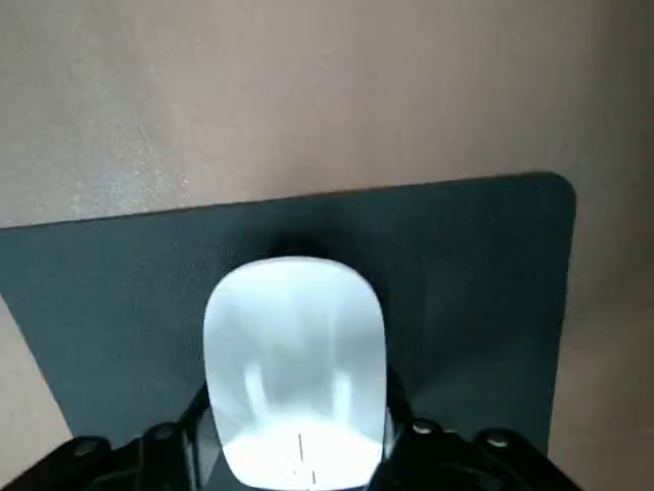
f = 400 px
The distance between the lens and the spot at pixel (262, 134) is 12.4 cm.
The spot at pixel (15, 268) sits 14.7 cm from the camera.
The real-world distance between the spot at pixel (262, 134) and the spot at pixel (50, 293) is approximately 10.4 cm.
